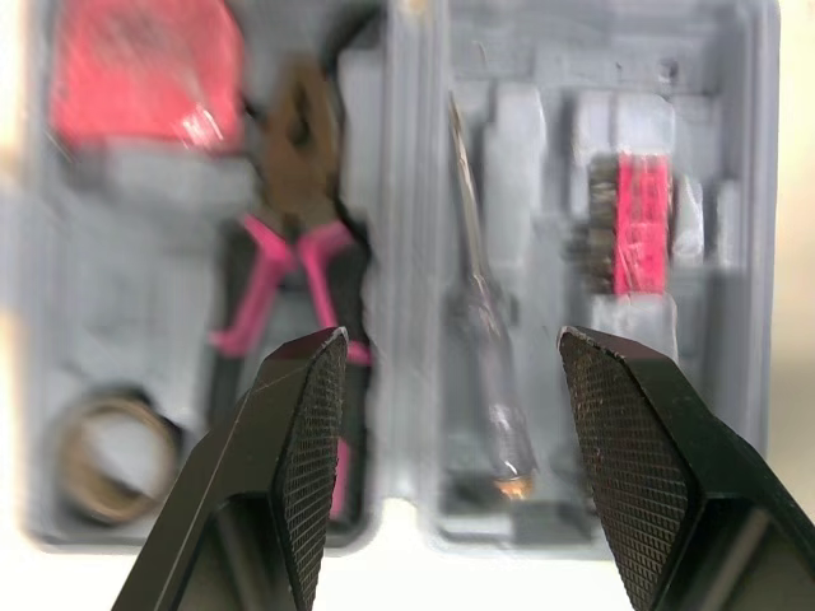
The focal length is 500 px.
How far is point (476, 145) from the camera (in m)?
0.169
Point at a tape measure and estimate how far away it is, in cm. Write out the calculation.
Location: (147, 70)
Edge pixels: (55, 70), (241, 75)
Size in pixels = sqrt((241 - 55)^2 + (75 - 70)^2) = 186 px
Physical size: about 5.7 cm
Distance = focal length * physical size / size in pixels = 500 * 5.7 / 186 = 15.3 cm
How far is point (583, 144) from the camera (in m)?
0.168
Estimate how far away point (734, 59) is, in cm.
17.6
